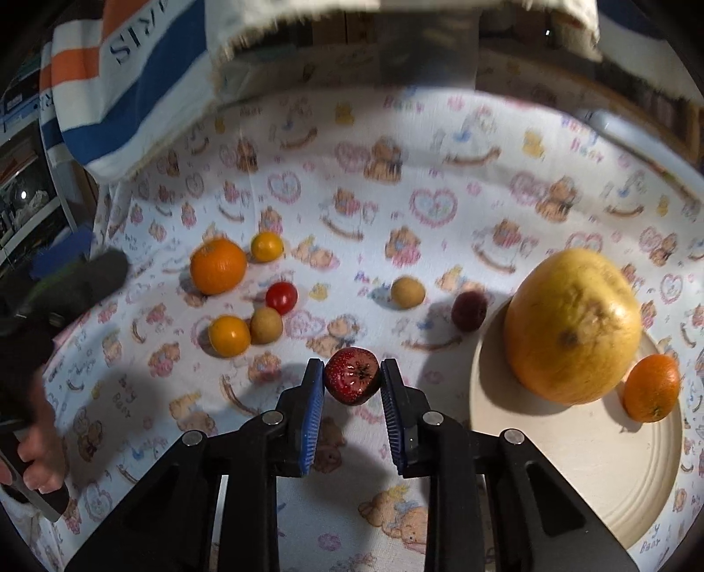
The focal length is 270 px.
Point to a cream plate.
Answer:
[585,475]

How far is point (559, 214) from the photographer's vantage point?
149mm

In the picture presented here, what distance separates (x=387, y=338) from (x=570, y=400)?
0.121 meters

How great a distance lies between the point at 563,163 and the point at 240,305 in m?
0.263

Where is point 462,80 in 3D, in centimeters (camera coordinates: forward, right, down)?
(13.7, 8.1, -15.8)

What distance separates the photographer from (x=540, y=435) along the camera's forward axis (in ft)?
0.353

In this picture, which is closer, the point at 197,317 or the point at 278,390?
the point at 278,390

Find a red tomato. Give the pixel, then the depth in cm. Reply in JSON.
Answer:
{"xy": [282, 297], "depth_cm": 18.3}

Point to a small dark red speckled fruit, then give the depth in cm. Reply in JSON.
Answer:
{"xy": [352, 375], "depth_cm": 11.0}

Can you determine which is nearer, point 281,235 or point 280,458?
point 280,458

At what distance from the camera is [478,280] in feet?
0.665

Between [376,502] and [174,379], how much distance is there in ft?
0.496

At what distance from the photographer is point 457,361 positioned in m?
0.157

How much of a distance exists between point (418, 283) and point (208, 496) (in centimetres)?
16.8

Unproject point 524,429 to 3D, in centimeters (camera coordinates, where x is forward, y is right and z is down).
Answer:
(11.3, 9.4, 7.2)

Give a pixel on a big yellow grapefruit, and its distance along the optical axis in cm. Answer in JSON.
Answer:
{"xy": [572, 326], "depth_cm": 8.9}

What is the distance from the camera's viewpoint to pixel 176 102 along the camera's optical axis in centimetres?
13.4

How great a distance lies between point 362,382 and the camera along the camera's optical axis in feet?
0.359

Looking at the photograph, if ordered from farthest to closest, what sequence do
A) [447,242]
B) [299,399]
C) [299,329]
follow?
[447,242] → [299,329] → [299,399]

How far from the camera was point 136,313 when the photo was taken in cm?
20.1

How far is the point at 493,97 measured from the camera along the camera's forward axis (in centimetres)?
12.4

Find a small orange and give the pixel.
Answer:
(651, 387)
